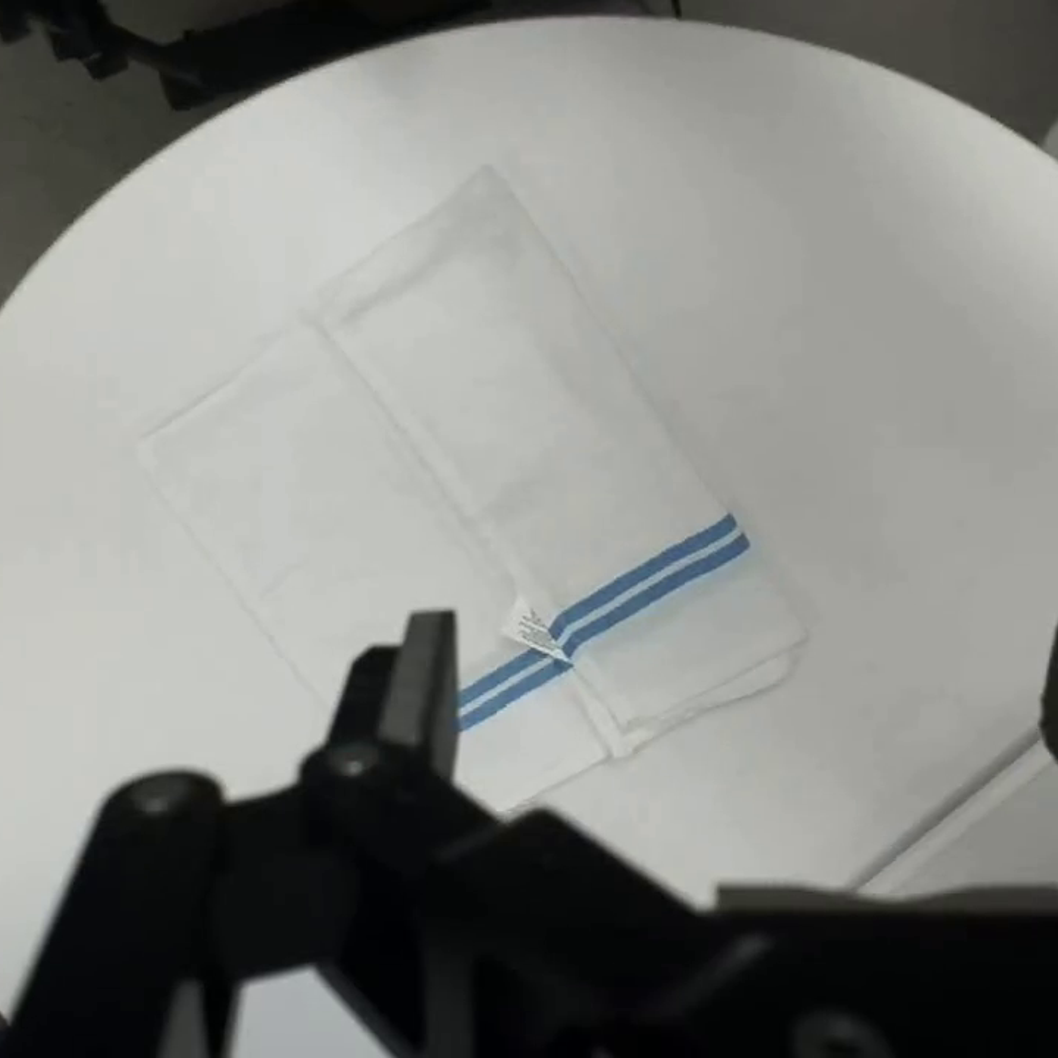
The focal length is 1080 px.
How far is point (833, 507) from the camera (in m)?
0.633
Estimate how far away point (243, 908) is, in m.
0.107
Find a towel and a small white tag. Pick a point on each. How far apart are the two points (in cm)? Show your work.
Towel: pixel (456, 318), depth ≈ 62.0 cm
Small white tag: pixel (526, 629), depth ≈ 65.1 cm
Gap in the image plane ≈ 18.7 cm
Depth gap = 65.1 − 62.0 = 3.1 cm
Distance = √(gap in the image plane² + depth gap²) = √(18.7² + 3.1²) = 19.0 cm
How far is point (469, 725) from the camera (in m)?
0.669
